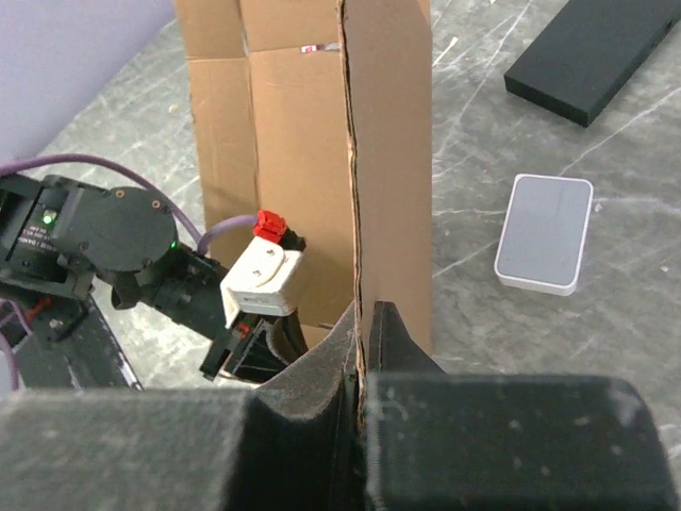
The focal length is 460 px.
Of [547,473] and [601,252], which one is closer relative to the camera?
[547,473]

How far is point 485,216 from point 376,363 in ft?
1.240

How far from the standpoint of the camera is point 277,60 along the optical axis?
37.7 centimetres

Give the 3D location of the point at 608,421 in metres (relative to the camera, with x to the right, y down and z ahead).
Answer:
(0.018, 0.011, 0.030)

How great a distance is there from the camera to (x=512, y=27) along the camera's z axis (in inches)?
20.04

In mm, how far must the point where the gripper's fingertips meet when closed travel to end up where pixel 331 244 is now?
277

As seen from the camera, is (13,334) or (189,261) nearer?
(189,261)

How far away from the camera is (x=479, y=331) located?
1.316ft

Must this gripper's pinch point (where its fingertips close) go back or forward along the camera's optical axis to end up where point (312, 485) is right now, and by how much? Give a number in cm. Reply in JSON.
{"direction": "back", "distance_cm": 9.3}

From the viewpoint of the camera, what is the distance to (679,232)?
1.171 feet

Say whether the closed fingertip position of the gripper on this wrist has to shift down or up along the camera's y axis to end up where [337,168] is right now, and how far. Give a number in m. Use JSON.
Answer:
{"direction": "up", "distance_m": 0.091}

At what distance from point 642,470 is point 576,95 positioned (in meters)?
0.470

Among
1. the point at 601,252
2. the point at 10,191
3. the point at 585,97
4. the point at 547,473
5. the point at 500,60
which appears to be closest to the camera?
the point at 547,473

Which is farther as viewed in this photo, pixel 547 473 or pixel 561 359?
pixel 561 359

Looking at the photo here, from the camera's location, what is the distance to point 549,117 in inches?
17.62

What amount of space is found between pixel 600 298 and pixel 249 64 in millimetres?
351

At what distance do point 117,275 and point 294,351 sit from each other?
15.3 cm

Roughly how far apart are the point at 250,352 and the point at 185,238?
268mm

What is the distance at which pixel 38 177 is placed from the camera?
79.8 centimetres

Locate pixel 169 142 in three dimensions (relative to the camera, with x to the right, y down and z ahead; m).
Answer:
(-0.242, -0.163, 0.691)

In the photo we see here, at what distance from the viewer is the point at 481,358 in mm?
392

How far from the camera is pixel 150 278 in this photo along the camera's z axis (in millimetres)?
334

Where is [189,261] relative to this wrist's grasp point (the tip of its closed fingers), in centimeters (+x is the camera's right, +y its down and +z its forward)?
(-12.7, -1.3, 22.6)

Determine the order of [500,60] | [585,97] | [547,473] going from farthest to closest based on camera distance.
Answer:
[500,60] > [585,97] > [547,473]

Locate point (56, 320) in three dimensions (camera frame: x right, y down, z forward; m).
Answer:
(-0.355, 0.083, 0.624)

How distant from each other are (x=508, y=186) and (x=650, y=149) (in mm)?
132

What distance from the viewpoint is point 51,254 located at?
1.155 ft
